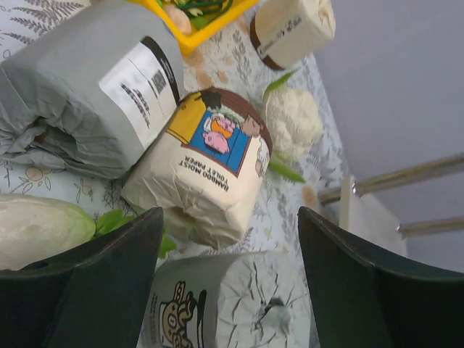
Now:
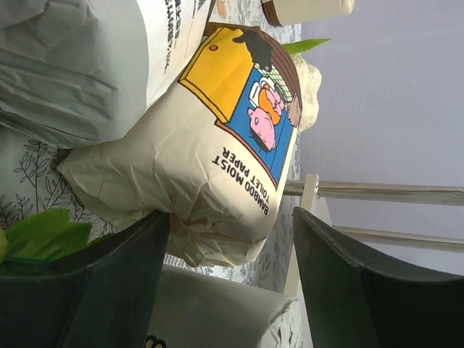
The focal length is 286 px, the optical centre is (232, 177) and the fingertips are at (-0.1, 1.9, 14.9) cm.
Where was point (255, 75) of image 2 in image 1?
[208, 114]
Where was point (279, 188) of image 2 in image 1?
[241, 175]
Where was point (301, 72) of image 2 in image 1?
[287, 97]
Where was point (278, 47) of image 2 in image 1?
[227, 93]
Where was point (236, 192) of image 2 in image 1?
[195, 178]
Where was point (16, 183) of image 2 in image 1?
[103, 207]
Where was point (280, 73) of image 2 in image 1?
[229, 108]
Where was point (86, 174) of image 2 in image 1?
[131, 192]
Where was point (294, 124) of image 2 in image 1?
[252, 135]
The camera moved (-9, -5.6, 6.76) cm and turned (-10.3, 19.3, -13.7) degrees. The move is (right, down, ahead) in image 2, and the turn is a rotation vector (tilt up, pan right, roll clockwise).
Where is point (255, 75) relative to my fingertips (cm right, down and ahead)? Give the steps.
Same point in image 1: (208, 114)
Lens distortion: small
Corrected for the turn = (208, 114) rotated by (10.3, -19.3, 13.7) degrees = (126, 32)
Disparity in x = 126 - 255 = -129 px
Pixels from centre = 126 - 232 = -106 px
Depth = (focal length * move right - pixels from centre * move ahead) / disparity = (286 * (-9) - (-106) * 6.76) / (-129) = (-2574 - (-716.56)) / (-129) = -1857.44 / (-129) = 14.4 cm
Right of the camera = (x - centre x) * depth / focal length = (255 - 232) * 14.4 / 286 = 1.2 cm
Down from the camera = (y - centre y) * depth / focal length = (75 - 177) * 14.4 / 286 = -5.1 cm
Offset = (right, down, depth) - fingertips = (1.2, -5.1, 14.4) - (-0.1, 1.9, 14.9) = (1.3, -7.0, -0.5) cm
Is that point where the fingertips would close? no
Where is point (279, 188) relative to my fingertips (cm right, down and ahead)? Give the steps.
Same point in image 1: (241, 175)
Lens distortion: small
Corrected for the turn = (241, 175) rotated by (10.3, -19.3, 13.7) degrees = (149, 112)
Disparity in x = 149 - 279 = -130 px
Pixels from centre = 149 - 232 = -83 px
Depth = (focal length * move right - pixels from centre * move ahead) / disparity = (286 * (-9) - (-83) * 6.76) / (-130) = (-2574 - (-561.08)) / (-130) = -2012.92 / (-130) = 15.5 cm
Right of the camera = (x - centre x) * depth / focal length = (279 - 232) * 15.5 / 286 = 2.5 cm
Down from the camera = (y - centre y) * depth / focal length = (188 - 177) * 15.5 / 286 = 0.6 cm
Offset = (right, down, depth) - fingertips = (2.5, 0.6, 15.5) - (-0.1, 1.9, 14.9) = (2.6, -1.3, 0.6) cm
Is that point where the fingertips would close? maybe
